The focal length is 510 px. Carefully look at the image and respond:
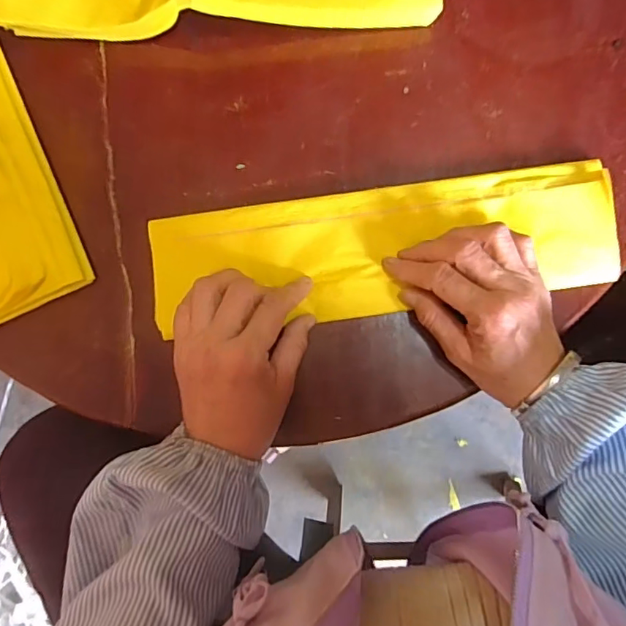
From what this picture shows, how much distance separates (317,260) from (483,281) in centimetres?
12.5

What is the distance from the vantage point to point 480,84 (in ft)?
1.354

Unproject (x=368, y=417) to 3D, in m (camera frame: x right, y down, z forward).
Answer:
(0.044, 0.083, 0.406)

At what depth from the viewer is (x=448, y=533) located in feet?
1.145

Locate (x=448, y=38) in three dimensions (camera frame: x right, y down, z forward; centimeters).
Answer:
(10.9, -22.1, 41.3)

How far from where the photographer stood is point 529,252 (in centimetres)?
37.6

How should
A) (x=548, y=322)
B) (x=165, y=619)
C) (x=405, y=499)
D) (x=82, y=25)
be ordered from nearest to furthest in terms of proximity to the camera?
(x=165, y=619) → (x=548, y=322) → (x=82, y=25) → (x=405, y=499)

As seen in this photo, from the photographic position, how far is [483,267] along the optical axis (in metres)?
0.355

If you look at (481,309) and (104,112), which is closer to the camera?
(481,309)

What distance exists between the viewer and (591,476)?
1.091ft

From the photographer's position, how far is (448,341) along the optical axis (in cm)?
37.7

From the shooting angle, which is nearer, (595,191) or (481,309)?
(481,309)

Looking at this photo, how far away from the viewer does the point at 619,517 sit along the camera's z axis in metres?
0.324

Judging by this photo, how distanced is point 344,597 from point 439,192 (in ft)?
0.953

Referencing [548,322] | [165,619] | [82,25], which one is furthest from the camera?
[82,25]

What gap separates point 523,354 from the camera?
0.352 m

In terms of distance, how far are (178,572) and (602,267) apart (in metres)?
0.376

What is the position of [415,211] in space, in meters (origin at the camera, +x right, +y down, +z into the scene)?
(0.079, -0.079, 0.401)

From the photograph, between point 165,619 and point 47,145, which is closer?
point 165,619

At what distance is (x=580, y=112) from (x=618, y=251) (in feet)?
0.382

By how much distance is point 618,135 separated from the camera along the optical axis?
40.8 centimetres

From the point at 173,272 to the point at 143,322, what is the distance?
0.051m

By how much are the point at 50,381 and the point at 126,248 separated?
0.127 metres
